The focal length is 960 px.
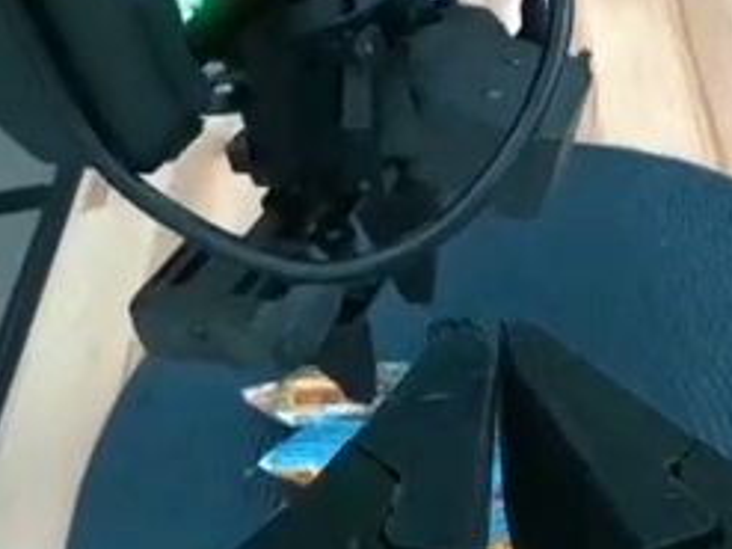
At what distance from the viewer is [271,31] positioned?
27.2cm

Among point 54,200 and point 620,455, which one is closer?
point 620,455

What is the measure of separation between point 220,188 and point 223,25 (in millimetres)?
349

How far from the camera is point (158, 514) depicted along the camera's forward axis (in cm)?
44.1

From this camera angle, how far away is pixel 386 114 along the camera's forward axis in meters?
0.29

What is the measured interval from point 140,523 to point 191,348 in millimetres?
194

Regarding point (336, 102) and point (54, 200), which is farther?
point (54, 200)

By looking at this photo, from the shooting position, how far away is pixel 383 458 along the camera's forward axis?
0.07 m

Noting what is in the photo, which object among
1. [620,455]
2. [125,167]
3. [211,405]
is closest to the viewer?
[620,455]

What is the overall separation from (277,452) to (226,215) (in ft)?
0.58

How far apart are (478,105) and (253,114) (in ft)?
0.23

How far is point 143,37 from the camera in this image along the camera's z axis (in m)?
0.20

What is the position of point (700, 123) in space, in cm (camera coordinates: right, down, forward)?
(17.6, -8.0, 49.4)

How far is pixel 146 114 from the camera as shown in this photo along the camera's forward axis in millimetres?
210

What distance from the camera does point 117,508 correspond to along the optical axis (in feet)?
1.47

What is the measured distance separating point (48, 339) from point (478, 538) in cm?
49.9

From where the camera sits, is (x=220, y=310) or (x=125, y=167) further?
(x=220, y=310)

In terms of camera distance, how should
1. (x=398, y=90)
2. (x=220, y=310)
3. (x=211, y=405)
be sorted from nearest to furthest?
(x=220, y=310), (x=398, y=90), (x=211, y=405)

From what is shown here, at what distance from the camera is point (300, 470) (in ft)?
1.33

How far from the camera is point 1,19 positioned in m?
0.21

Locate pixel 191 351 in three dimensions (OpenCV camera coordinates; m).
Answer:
(-0.049, 0.021, 0.276)

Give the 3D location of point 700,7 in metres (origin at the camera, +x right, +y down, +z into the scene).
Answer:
(0.197, -0.157, 0.547)

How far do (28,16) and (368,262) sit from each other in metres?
0.10
